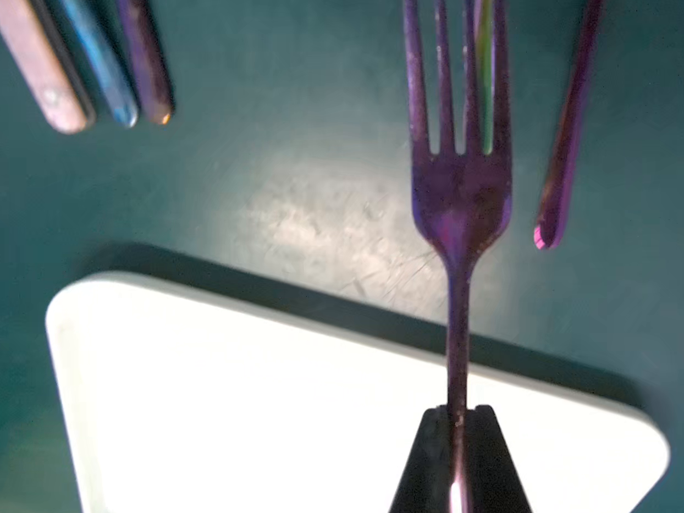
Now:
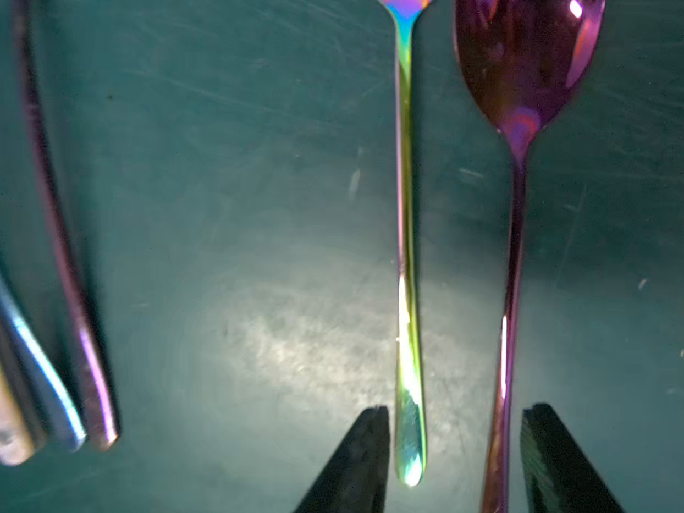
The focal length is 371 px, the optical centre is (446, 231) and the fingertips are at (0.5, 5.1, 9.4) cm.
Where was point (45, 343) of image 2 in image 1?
out of view
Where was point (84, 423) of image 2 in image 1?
[136, 94]
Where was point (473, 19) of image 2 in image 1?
out of view
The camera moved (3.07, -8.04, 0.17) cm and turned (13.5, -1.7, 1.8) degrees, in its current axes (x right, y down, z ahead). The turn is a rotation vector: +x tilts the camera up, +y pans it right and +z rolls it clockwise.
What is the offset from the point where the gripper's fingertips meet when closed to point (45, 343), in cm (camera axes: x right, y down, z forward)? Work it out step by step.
In image 1: out of view, so can't triangulate
Depth ≈ 13.9 cm
Right of the camera ≈ -15.1 cm
Down from the camera ≈ 4.0 cm
Offset = (right, down, depth) - fingertips = (-15.1, 4.0, 13.9) - (0.5, 5.1, 9.4) = (-15.6, -1.1, 4.5) cm
Between the fingers? no
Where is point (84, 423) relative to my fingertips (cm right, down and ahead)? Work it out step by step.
In image 1: (136, 94)
Lens distortion: small, but non-square pixels can throw off triangulation
Depth ≈ 14.3 cm
Right of the camera ≈ -14.0 cm
Down from the camera ≈ 6.9 cm
Offset = (right, down, depth) - fingertips = (-14.0, 6.9, 14.3) - (0.5, 5.1, 9.4) = (-14.5, 1.8, 4.9) cm
Between the fingers? no
